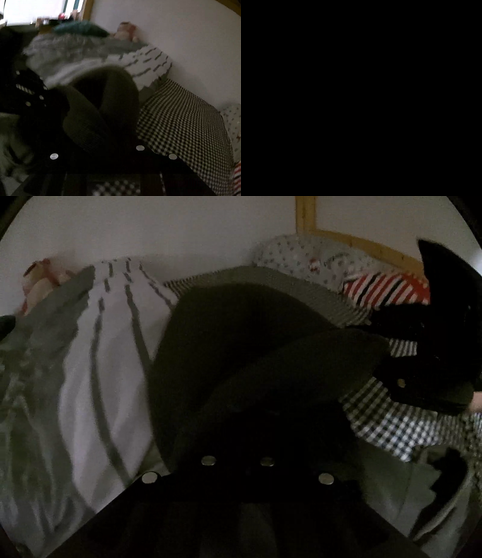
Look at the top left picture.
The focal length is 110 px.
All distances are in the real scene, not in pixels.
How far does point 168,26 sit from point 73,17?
109.9 centimetres

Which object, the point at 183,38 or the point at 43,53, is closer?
the point at 43,53

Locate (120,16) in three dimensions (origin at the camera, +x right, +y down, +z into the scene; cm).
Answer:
(1.8, -85.9, 87.4)

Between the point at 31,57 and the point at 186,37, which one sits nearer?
the point at 31,57

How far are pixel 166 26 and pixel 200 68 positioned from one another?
0.435 meters

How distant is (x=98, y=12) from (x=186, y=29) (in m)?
1.038

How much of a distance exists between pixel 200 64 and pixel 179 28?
33.0 centimetres

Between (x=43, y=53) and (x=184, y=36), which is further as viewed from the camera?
(x=184, y=36)

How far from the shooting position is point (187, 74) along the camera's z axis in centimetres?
71.0

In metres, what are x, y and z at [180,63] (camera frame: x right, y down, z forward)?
(0.482, -0.279, 0.720)

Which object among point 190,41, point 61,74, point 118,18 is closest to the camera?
point 61,74

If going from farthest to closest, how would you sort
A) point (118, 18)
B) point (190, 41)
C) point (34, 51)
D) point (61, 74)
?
point (118, 18) → point (190, 41) → point (34, 51) → point (61, 74)

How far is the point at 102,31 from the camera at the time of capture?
29.31 inches

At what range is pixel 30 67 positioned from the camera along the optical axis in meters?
0.285

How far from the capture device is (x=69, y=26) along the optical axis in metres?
0.644

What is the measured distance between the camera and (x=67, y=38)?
0.465 metres

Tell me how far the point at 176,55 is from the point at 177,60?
0.128 feet

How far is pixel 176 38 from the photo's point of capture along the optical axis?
0.672 meters

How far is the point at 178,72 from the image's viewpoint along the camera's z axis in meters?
0.748

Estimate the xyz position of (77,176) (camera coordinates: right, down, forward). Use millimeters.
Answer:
(-29, 55, 56)

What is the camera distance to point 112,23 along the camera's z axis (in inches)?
37.70

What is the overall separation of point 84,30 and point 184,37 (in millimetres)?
789

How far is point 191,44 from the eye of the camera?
61.6 centimetres
